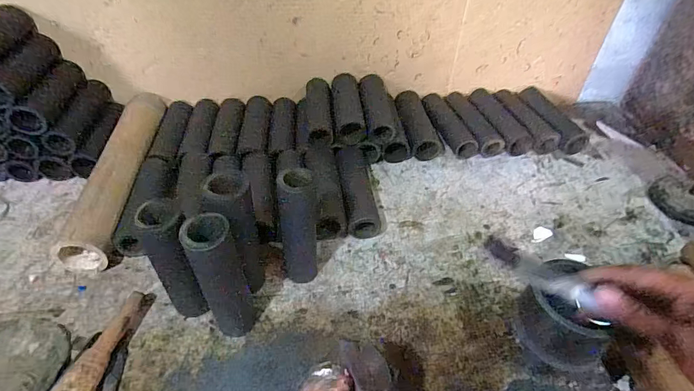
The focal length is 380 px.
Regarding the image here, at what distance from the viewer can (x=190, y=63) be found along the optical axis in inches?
30.40

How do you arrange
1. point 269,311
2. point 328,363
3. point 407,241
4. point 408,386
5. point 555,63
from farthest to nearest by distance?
point 555,63, point 407,241, point 269,311, point 408,386, point 328,363

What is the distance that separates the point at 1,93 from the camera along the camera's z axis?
23.64 inches

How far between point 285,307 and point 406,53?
553mm

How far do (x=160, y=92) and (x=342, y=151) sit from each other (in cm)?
42.1

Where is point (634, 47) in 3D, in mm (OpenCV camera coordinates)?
(617, -318, 825)

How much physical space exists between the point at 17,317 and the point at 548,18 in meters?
0.998

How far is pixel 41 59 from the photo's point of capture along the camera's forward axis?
66.2 cm

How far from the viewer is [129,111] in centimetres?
73.8

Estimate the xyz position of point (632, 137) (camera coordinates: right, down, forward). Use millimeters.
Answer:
(619, -125, 834)

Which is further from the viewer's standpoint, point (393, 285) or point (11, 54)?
point (11, 54)

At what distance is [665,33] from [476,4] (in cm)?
39.2

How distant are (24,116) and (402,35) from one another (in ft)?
2.221

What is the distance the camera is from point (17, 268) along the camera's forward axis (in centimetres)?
56.0

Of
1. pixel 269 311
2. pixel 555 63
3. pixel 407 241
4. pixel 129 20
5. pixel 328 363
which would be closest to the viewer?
pixel 328 363

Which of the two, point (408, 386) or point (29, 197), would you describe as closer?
point (408, 386)

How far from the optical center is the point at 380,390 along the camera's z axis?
345 millimetres

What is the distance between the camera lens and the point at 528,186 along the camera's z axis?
2.342 ft

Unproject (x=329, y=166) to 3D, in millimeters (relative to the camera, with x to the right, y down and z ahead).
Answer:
(-30, -50, 672)

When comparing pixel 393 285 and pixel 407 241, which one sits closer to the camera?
pixel 393 285

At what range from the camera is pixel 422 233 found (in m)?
0.634

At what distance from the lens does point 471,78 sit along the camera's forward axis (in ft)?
2.730

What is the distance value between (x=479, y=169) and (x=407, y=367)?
418 millimetres
